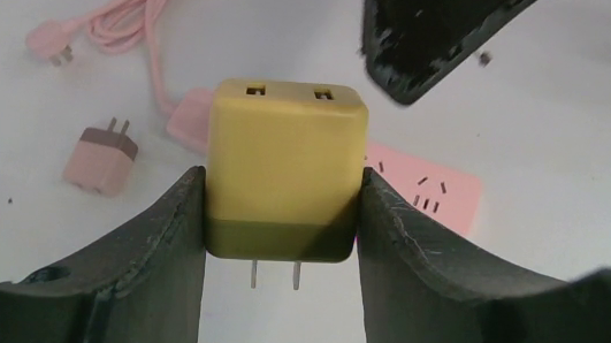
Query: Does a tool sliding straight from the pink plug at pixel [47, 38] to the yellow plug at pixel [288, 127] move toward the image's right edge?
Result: yes
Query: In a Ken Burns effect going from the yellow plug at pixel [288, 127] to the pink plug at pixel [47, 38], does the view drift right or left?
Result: left
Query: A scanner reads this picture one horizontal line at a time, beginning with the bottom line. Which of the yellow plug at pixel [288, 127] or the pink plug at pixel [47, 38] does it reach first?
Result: the yellow plug
